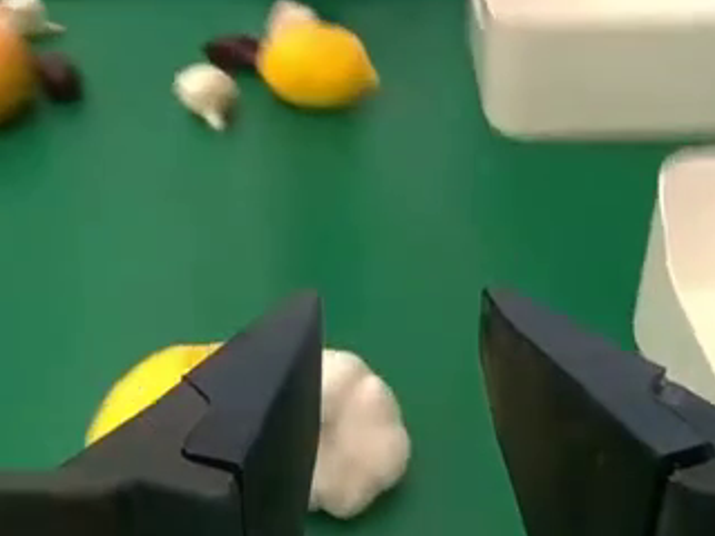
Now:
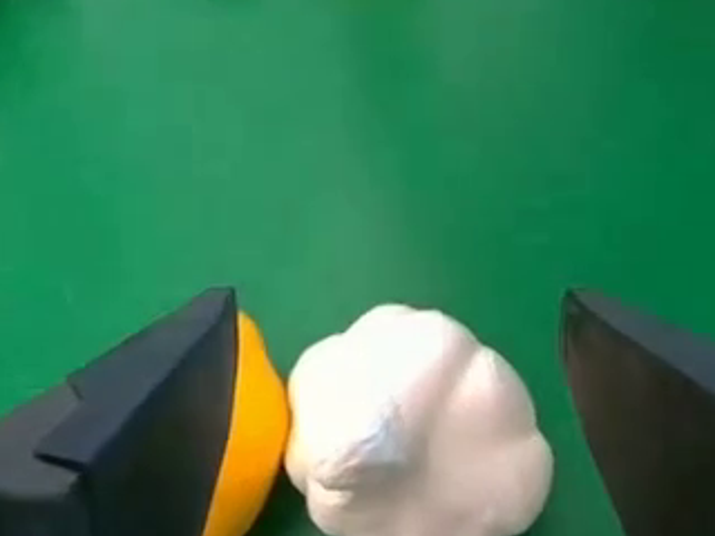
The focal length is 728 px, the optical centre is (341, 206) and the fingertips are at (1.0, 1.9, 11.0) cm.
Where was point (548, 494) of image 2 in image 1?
[407, 461]
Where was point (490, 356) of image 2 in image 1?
[375, 377]
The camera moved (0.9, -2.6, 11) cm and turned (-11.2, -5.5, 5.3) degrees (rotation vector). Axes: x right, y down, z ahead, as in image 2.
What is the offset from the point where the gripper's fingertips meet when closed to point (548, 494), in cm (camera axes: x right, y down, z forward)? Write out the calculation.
Same point in image 1: (407, 461)
Lens distortion: small
With the camera's turn undone = (407, 461) rotated by (11.2, 5.5, -5.3) degrees = (490, 302)
Disparity in y = 302 - 494 = -192 px
Pixels from centre = 302 - 206 = 96 px
Depth = (focal length * move down - pixels from centre * move ahead) / disparity = (728 * (-2.6) - 96 * 11) / (-192) = (-1892.8 - 1056) / (-192) = -2948.8 / (-192) = 15.4 cm
Right of the camera = (x - centre x) * depth / focal length = (548 - 341) * 15.4 / 728 = 4.4 cm
Down from the camera = (y - centre y) * depth / focal length = (494 - 206) * 15.4 / 728 = 6.1 cm
Offset = (right, down, depth) - fingertips = (4.4, 6.1, 15.4) - (1.0, 1.9, 11.0) = (3.4, 4.2, 4.4) cm
Between the fingers? no
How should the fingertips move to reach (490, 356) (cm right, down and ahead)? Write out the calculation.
Same point in image 1: (375, 377)
Lens distortion: small
With the camera's turn undone = (375, 377) rotated by (11.2, 5.5, -5.3) degrees = (453, 226)
Disparity in y = 226 - 356 = -130 px
Pixels from centre = 226 - 206 = 20 px
Depth = (focal length * move down - pixels from centre * move ahead) / disparity = (728 * (-2.6) - 20 * 11) / (-130) = (-1892.8 - 220) / (-130) = -2112.8 / (-130) = 16.3 cm
Right of the camera = (x - centre x) * depth / focal length = (490 - 341) * 16.3 / 728 = 3.3 cm
Down from the camera = (y - centre y) * depth / focal length = (356 - 206) * 16.3 / 728 = 3.4 cm
Offset = (right, down, depth) - fingertips = (3.3, 3.4, 16.3) - (1.0, 1.9, 11.0) = (2.3, 1.5, 5.3) cm
Between the fingers? no
